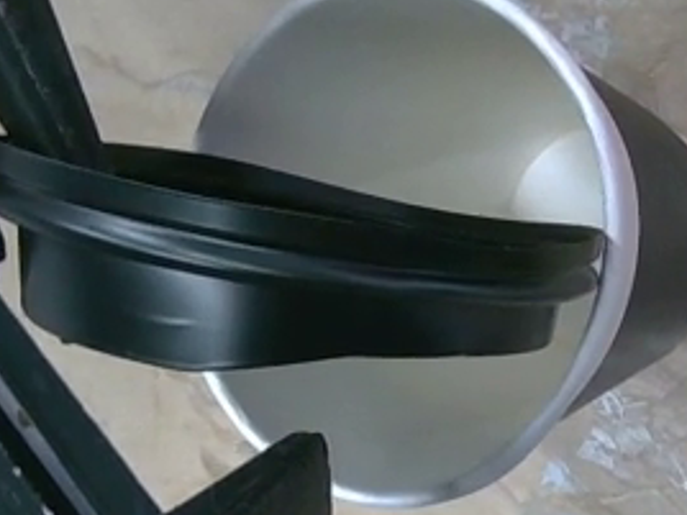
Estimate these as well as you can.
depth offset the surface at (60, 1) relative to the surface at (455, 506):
3.7 inches
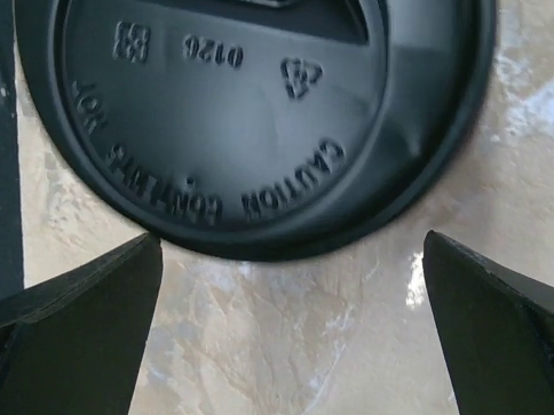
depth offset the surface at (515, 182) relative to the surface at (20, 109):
-1.8 inches
